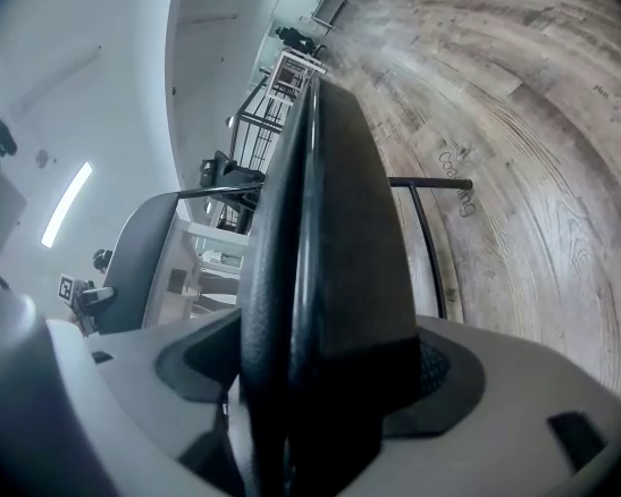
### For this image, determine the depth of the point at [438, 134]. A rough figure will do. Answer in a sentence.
In this image, the depth of the point at [438, 134] is roughly 38 cm.

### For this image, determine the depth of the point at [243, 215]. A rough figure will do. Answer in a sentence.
In this image, the depth of the point at [243, 215] is roughly 117 cm.

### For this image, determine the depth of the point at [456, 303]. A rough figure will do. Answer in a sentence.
In this image, the depth of the point at [456, 303] is roughly 31 cm.

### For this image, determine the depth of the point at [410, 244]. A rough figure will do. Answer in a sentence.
In this image, the depth of the point at [410, 244] is roughly 45 cm.

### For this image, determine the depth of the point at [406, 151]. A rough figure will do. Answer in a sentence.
In this image, the depth of the point at [406, 151] is roughly 49 cm.

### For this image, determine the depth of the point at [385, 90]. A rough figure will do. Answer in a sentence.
In this image, the depth of the point at [385, 90] is roughly 61 cm.

